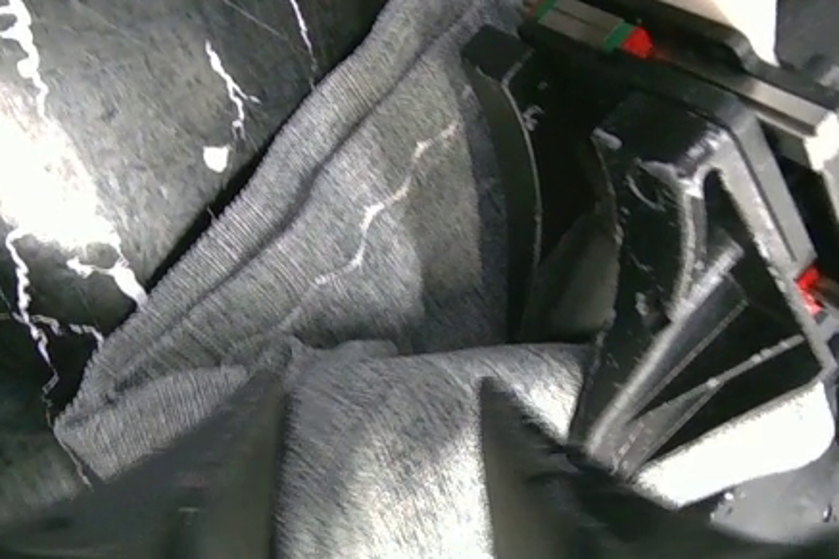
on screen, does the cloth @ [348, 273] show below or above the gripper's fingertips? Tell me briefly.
In the picture, the cloth @ [348, 273] is above the gripper's fingertips.

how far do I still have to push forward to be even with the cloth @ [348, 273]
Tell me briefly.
1.6 in along the approach axis.

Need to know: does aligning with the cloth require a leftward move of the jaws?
Yes

